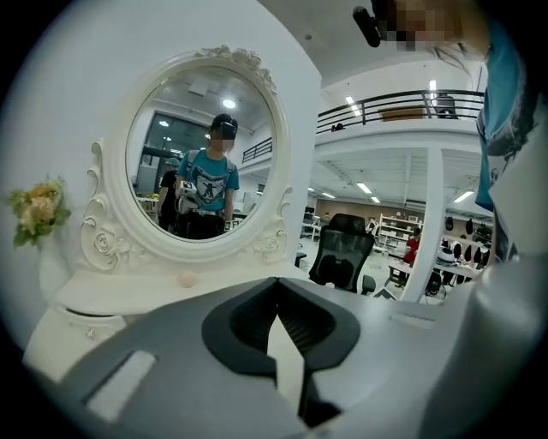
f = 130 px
At what distance from the camera does point x=209, y=249 appear, in mm? No need to be exact. Answer in JSON.
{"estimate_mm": 338}
At what distance from the camera does point x=328, y=135 appear, in mm? No need to be exact. Answer in JSON.
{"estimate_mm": 2387}
At what distance from the camera does point x=377, y=169 appear, in mm? No need to be exact. Answer in JSON.
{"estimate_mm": 2671}
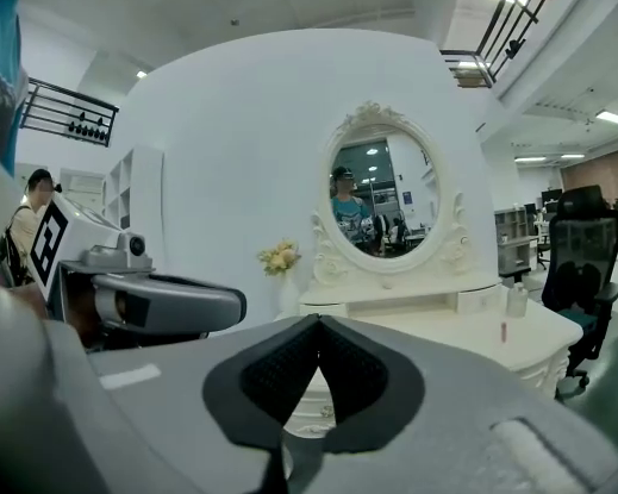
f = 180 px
At what distance from the camera does point x=482, y=229 appear, in mm? No need to be exact. Answer in JSON.
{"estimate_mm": 533}
At what distance from the camera does point x=268, y=119 appear, in mm? No need to be exact. Answer in JSON.
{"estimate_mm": 777}
At what distance from the camera does point x=267, y=145 appear, in mm? No need to be exact. Answer in JSON.
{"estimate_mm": 797}
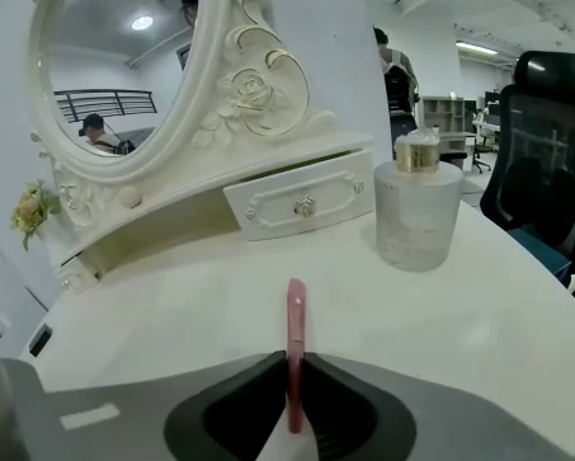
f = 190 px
At what distance from the camera does point x=469, y=267 appear, in mm? No need to be exact. Answer in JSON.
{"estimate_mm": 121}
At what distance from the camera does point x=447, y=203 appear, in mm? No need to be exact. Answer in JSON.
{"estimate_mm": 112}
At what distance from the camera does point x=444, y=299 appear, in mm? No need to be exact. Answer in JSON.
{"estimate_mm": 107}
